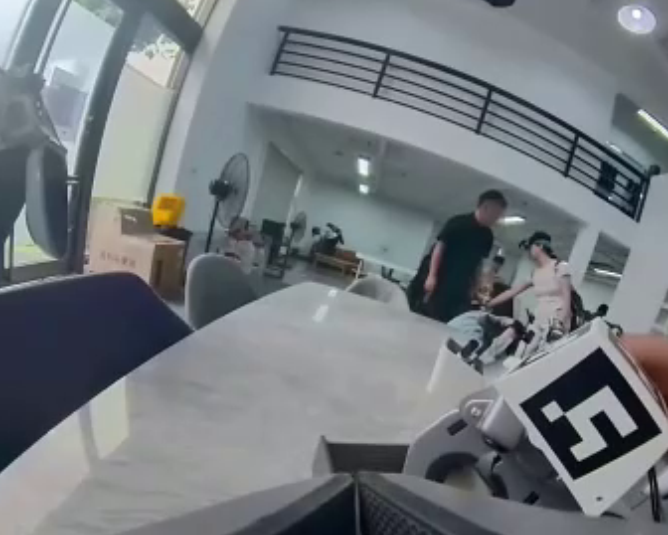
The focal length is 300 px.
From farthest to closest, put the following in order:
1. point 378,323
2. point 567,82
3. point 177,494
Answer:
point 567,82 > point 378,323 > point 177,494

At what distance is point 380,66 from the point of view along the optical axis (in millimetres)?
3860

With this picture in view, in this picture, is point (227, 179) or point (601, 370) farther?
point (227, 179)

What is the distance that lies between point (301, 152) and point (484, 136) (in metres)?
3.391

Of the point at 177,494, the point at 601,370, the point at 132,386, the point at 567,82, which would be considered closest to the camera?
the point at 601,370

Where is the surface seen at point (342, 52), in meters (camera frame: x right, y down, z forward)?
(0.096, -3.011, 3.876)

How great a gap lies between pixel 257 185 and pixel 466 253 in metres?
3.914

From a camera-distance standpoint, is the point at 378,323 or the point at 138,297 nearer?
the point at 138,297

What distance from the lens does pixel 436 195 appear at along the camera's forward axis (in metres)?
5.871

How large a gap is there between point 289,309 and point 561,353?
635 mm

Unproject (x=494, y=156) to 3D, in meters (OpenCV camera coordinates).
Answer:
(2.105, -1.559, 3.717)

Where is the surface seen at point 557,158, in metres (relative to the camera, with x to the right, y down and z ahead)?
(3.134, -1.688, 3.662)

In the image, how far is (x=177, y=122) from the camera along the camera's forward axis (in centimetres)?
302.3

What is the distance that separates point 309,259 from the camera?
613.6 centimetres

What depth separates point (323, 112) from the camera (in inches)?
153.75

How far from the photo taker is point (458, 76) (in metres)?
3.726

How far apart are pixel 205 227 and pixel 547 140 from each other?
16.010 ft

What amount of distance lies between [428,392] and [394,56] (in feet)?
15.253

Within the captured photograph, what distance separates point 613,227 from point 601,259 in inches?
72.01

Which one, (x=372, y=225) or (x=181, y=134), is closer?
(x=181, y=134)

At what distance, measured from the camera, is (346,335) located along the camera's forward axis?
63.6 centimetres

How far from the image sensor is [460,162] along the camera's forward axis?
148.84 inches

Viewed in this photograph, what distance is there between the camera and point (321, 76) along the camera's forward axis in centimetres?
398.7
